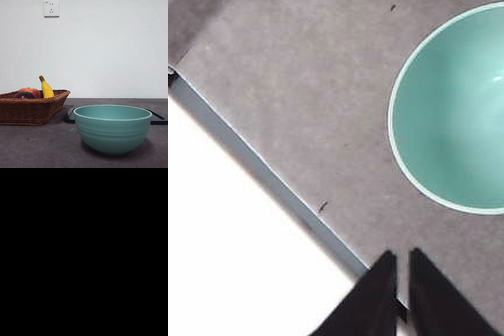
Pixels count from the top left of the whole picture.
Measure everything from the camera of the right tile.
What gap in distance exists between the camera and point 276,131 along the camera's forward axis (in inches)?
15.98

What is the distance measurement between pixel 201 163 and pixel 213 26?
130 mm

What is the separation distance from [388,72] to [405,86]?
7.2cm

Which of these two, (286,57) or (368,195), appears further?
(286,57)

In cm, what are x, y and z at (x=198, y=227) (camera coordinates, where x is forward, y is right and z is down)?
(41.8, -10.4, 4.5)

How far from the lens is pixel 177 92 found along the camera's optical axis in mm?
487

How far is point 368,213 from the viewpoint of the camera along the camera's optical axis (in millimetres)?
345

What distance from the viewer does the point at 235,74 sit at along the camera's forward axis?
1.466 feet

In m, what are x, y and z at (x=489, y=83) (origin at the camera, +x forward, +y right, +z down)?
(0.317, 0.096, -0.053)

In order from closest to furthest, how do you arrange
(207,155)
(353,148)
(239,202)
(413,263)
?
(413,263) → (353,148) → (239,202) → (207,155)

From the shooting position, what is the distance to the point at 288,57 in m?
0.423

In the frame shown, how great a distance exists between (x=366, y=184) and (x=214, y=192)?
0.133 metres

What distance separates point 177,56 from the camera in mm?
492

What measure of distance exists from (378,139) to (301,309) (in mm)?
123

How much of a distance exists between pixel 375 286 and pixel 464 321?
0.069ft

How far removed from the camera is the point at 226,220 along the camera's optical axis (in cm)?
40.6

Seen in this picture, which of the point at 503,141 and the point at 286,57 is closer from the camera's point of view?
the point at 503,141

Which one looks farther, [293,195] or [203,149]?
[203,149]

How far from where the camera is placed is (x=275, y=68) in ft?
1.399

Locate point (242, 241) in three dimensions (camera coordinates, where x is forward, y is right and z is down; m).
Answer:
(0.392, -0.067, 0.053)

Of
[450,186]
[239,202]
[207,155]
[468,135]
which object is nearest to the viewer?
[450,186]

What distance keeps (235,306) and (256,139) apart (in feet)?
0.406

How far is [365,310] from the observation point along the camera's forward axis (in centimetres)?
9.3
